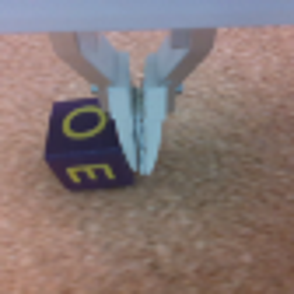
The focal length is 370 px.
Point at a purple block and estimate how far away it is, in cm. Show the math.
Position in the image: (85, 152)
Opposite edges: (47, 143), (117, 143)
Apparent size = 117 - 47 = 70 px
Actual size: about 3.2 cm
Depth = focal length * actual size / apparent size = 370 * 3.2 / 70 = 16.9 cm
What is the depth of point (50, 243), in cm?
17.8
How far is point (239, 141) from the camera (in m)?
0.203
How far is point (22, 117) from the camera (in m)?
0.224
